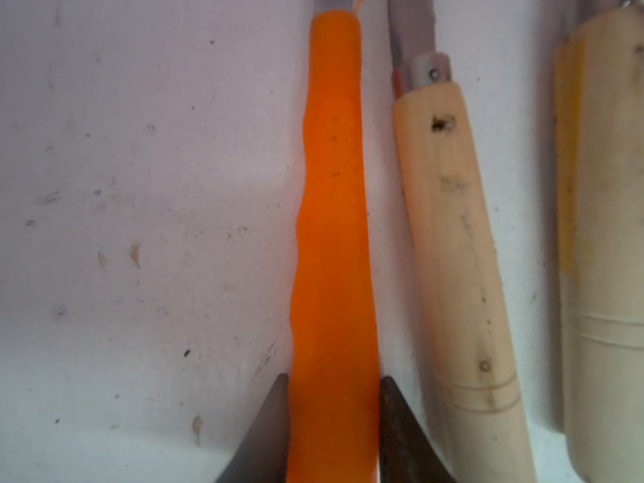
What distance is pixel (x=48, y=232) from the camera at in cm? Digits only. 9.7
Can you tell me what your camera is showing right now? I see a tool with an orange handle beside tools with light wooden handles on a pale, speckled surface, with my dark gripper fingertips at the bottom edge.
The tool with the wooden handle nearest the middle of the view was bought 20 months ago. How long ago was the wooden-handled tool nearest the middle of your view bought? 20 months ago
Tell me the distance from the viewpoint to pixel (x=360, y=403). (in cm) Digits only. 8.1
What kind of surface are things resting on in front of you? They are on a pale, whitish surface scattered with small dark specks and marks.
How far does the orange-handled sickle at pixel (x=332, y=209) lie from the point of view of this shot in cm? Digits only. 8.1
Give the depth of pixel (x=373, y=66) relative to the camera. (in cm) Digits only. 8.7
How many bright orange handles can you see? Just one
